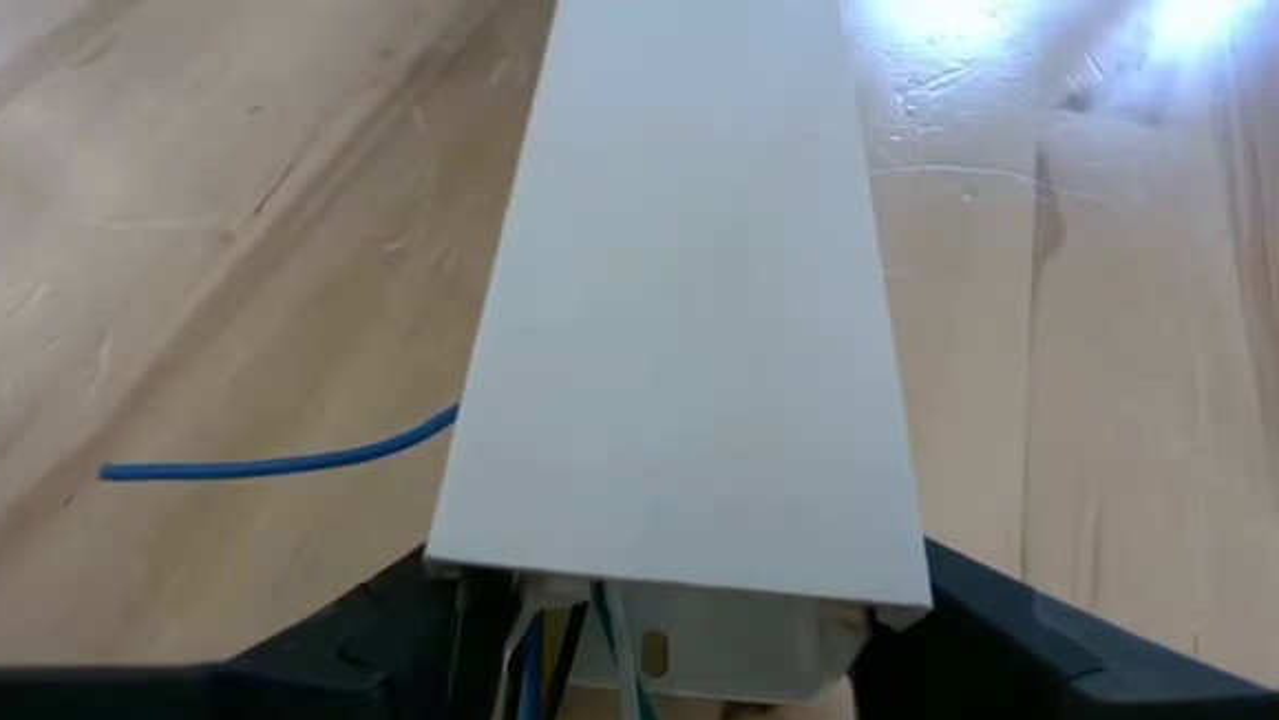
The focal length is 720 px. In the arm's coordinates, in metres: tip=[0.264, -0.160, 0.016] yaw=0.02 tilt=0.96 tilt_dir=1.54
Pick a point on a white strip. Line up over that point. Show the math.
White strip: at (677, 453)
Going straight down, the gripper lands at: (643, 529)
Offset right in the image ~ -0.001 m
Offset up in the image ~ -0.008 m (measured parallel to the ground, though from here the point appears above the landing spot)
Image right, in the arm's axes = (cos(yaw), sin(yaw)) = (cos(0.02), sin(0.02)) = (1.000, 0.020)
Image up, in the arm's axes = (-sin(yaw), cos(yaw)) = (-0.020, 1.000)
Move = offset right * image right + offset up * image up = -0.001 * (1.000, 0.020) + (-0.008) * (-0.020, 1.000) = (-0.001, -0.008) m
Goal = tip + move = (0.264, -0.160) + (-0.001, -0.008) = (0.263, -0.168) m
Length of the move = sqrt((-0.001)**2 + (-0.008)**2) = 0.008 m
Lined up already (within 0.02 m)? 0.008 < 0.02, so yes
